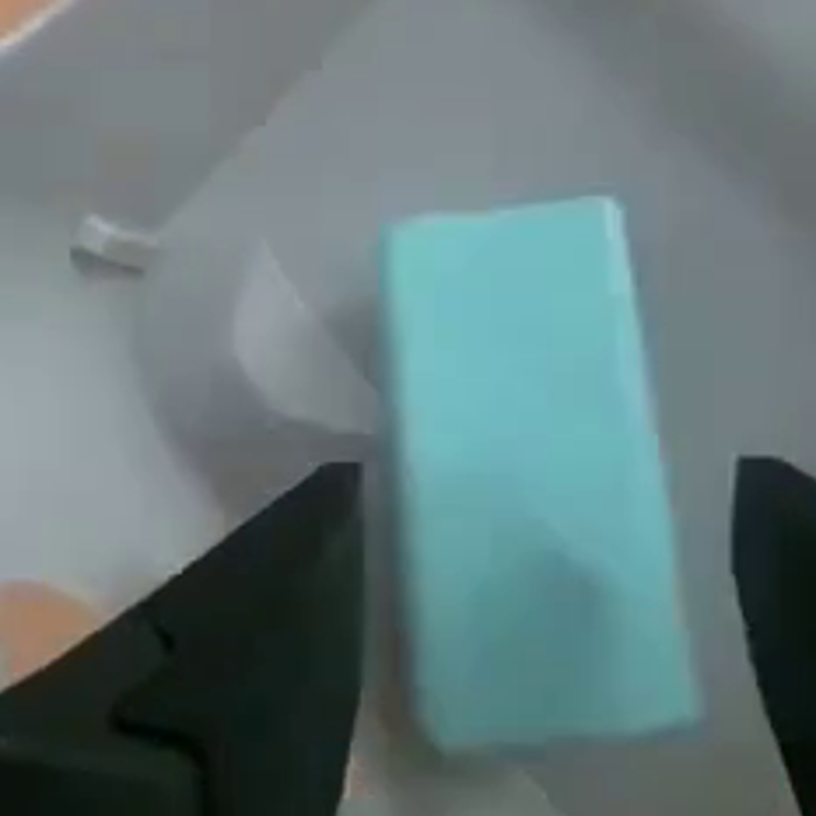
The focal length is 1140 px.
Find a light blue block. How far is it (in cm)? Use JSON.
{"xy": [548, 635], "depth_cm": 13.3}
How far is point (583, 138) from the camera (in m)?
0.167
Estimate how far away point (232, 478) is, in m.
0.170
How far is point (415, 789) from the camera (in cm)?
16.6
